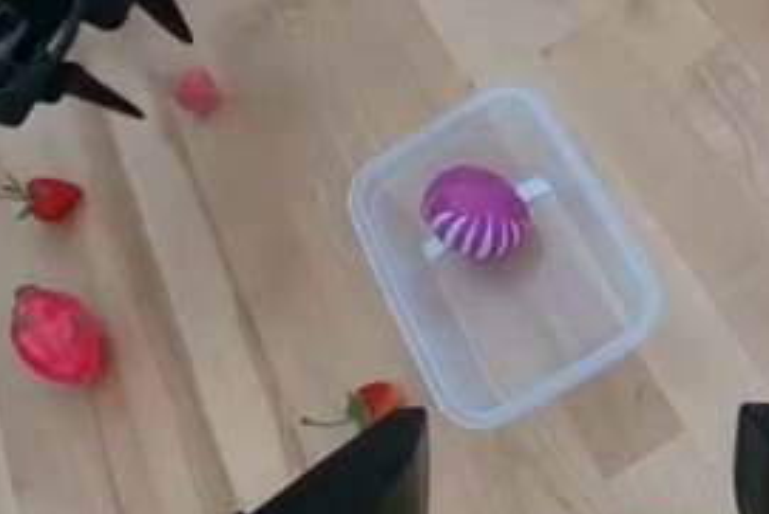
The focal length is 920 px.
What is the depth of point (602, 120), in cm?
53.5
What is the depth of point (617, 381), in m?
0.474
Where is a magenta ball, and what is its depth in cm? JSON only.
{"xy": [472, 208], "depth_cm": 48.5}
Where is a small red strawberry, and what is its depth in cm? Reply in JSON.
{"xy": [49, 197], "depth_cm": 62.9}
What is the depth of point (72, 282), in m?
0.620
